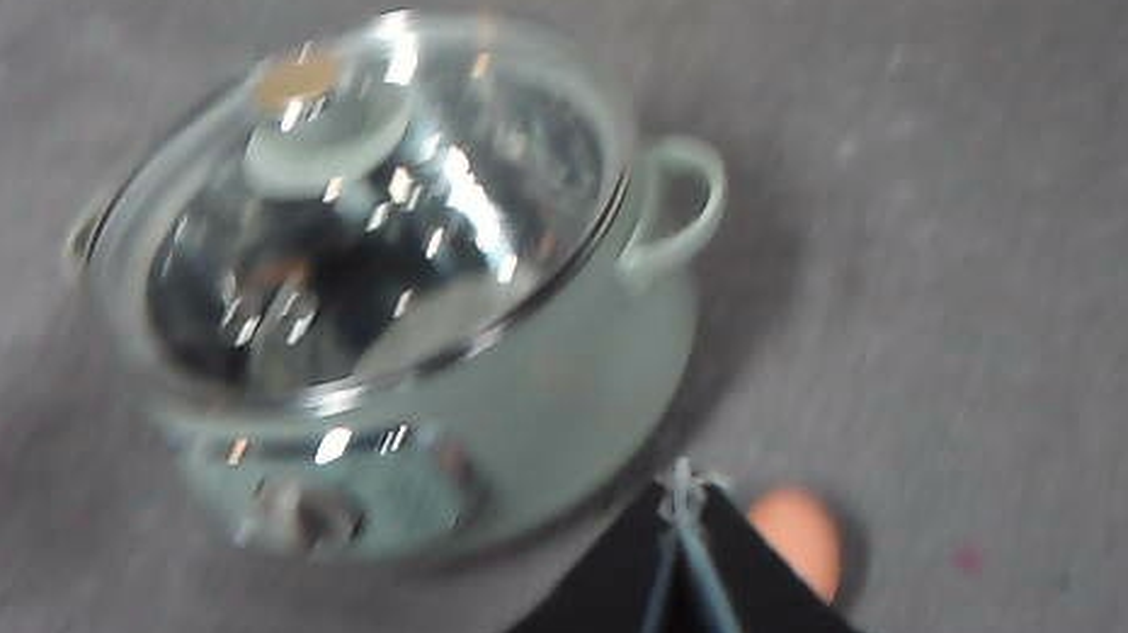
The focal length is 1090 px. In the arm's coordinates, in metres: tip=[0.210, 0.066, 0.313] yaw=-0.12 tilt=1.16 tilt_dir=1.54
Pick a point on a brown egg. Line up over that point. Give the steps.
Brown egg: at (794, 520)
Going straight down, the gripper lands: below the image
Gap right in the image ≈ -0.005 m
Gap up in the image ≈ 0.166 m
Image right, in the arm's axes = (cos(yaw), sin(yaw)) = (cos(-0.12), sin(-0.12)) = (0.993, -0.120)
Image up, in the arm's axes = (-sin(yaw), cos(yaw)) = (0.120, 0.993)
Move = gap right · image right + gap up · image up = -0.005 · (0.993, -0.120) + 0.166 · (0.120, 0.993) = (0.015, 0.165) m
Goal = tip + move = (0.210, 0.066) + (0.015, 0.165) = (0.225, 0.231) m
Length of the move = √(0.015² + 0.165²) = 0.166 m
Lined up already (within 0.02 m)? 0.166 ≥ 0.02, so no
